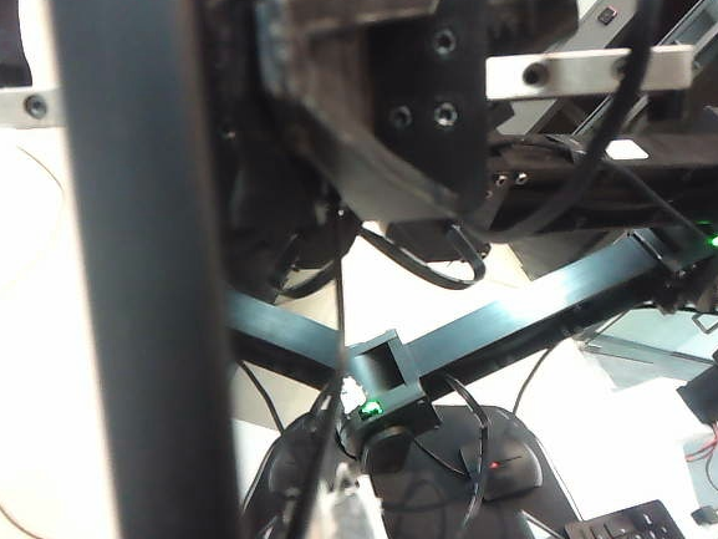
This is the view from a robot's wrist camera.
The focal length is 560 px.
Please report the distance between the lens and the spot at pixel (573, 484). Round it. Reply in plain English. I'd say 26 inches.
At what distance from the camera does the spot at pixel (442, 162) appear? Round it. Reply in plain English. About 5 inches.
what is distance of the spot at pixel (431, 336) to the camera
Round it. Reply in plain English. Its depth is about 17 inches.
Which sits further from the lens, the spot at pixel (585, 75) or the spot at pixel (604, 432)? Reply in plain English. Farther: the spot at pixel (604, 432)
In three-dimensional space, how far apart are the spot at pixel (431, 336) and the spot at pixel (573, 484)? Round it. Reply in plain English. Around 15 inches, point to point.
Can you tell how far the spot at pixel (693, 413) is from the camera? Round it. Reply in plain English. 30 inches from the camera.
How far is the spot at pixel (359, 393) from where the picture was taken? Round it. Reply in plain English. Depth: 16 inches.
